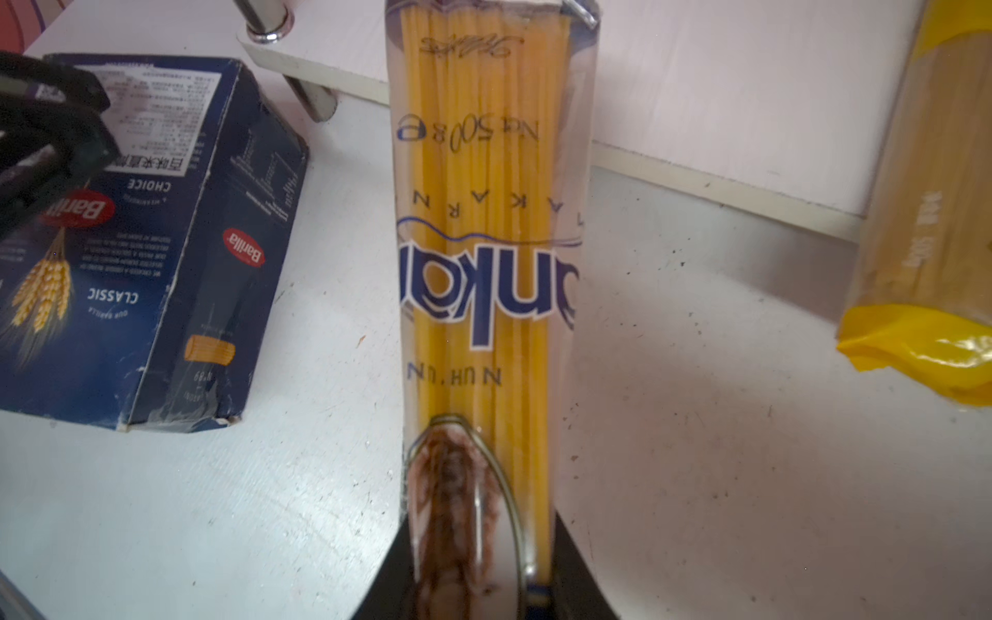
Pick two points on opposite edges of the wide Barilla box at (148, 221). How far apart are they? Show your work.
Actual span ≈ 19.4 cm
Edge pixels: (100, 425), (188, 57)
Span in the image = √((188 - 100)² + (425 - 57)²) = 378 px
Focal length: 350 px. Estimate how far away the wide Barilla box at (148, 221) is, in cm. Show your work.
Distance from the camera = focal length · actual span / span in the image = 350 · 19.4 / 378 = 18.0 cm
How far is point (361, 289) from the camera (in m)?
0.232
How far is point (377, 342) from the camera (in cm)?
22.1
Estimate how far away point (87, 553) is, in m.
0.203
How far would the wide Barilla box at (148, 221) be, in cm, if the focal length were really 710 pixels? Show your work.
Distance from the camera = focal length · actual span / span in the image = 710 · 19.4 / 378 = 36.4 cm
